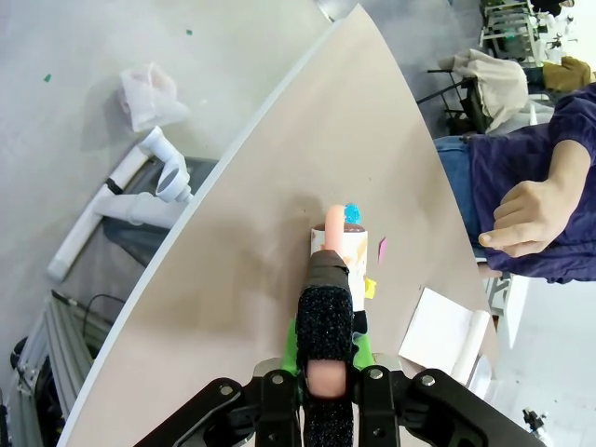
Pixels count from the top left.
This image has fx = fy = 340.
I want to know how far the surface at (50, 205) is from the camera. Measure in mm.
It's about 761 mm away.
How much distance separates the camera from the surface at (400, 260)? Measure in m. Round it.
The surface at (400, 260) sits about 0.39 m away.
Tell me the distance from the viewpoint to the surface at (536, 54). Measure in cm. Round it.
That's 357 cm.
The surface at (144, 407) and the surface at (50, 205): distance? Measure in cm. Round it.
I'd say 84 cm.
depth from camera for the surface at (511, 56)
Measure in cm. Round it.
It's 387 cm away.
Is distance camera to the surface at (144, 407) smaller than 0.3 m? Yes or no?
Yes
